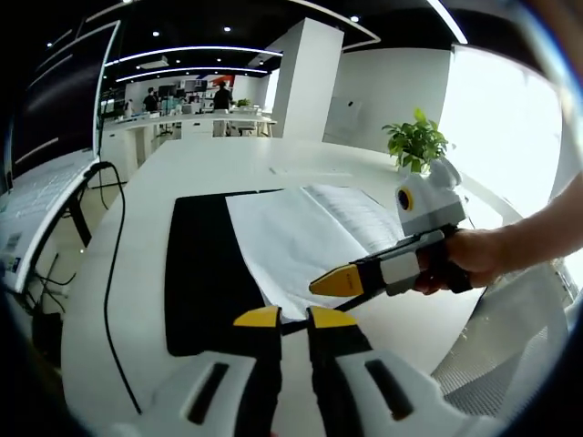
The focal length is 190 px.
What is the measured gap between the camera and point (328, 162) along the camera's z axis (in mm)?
764

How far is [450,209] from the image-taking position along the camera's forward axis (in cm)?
13.7

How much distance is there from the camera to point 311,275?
9.59 inches

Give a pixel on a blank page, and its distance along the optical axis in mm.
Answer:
(291, 237), 306 mm

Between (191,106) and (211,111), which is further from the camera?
(211,111)

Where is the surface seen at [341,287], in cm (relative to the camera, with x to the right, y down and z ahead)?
(4.2, 6.1, 16.1)

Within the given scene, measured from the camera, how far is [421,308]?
0.695ft

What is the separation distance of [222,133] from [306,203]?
4.510 meters

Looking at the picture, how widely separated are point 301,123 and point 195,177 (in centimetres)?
272.4

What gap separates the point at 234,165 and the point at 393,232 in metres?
0.485

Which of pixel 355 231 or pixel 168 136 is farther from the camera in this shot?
pixel 168 136

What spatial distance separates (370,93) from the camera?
257.8 centimetres

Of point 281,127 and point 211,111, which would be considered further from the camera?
point 211,111

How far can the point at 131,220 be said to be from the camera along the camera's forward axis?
0.268 metres

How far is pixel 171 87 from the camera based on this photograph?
3.644 meters

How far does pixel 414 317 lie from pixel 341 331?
207mm

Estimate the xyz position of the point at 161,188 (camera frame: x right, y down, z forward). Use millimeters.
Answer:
(-324, -76, 387)

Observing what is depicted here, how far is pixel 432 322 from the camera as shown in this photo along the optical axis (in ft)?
0.621
